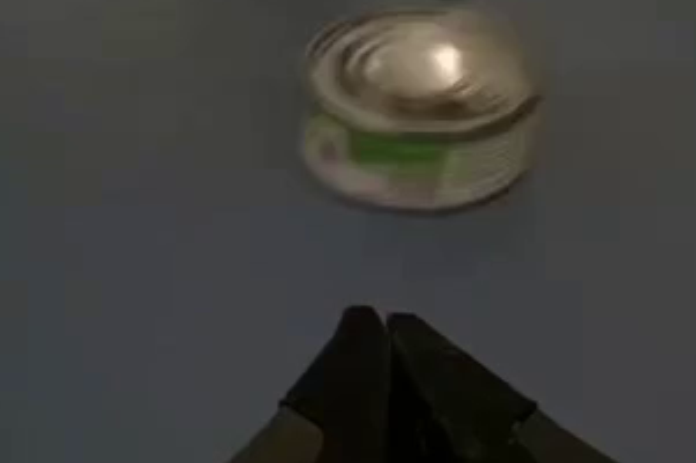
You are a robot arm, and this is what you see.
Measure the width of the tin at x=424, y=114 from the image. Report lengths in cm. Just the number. 7.9
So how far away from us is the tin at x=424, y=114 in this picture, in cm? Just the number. 24.9
